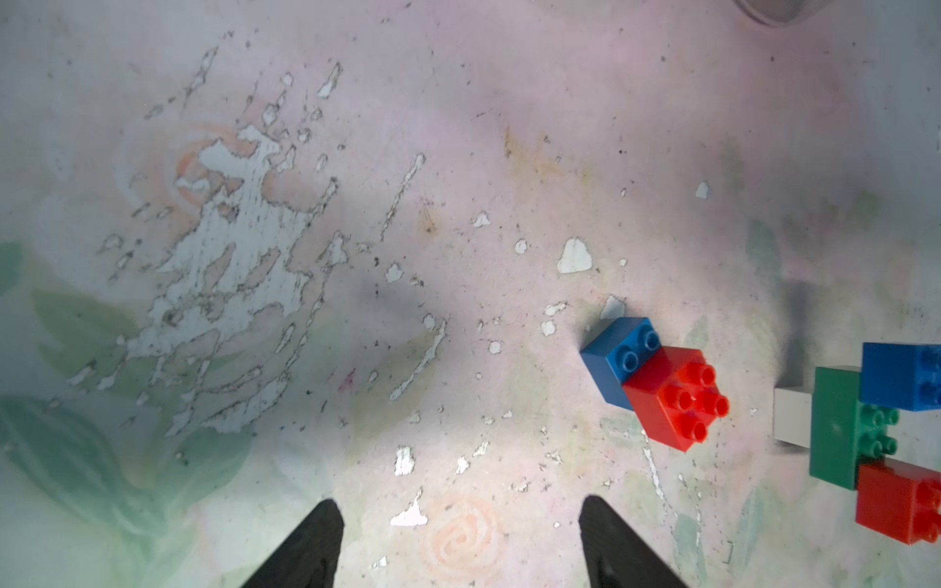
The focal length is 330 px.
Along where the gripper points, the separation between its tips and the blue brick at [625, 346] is 74 millimeters.
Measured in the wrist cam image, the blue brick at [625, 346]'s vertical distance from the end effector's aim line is 3 millimeters up.
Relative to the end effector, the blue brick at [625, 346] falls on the right.
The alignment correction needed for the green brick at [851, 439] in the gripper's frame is 214 millimeters right and 50 millimeters down.
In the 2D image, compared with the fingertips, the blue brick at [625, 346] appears higher.
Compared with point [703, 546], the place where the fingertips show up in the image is higher.
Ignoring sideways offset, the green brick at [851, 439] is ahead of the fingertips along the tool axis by 70 millimeters.
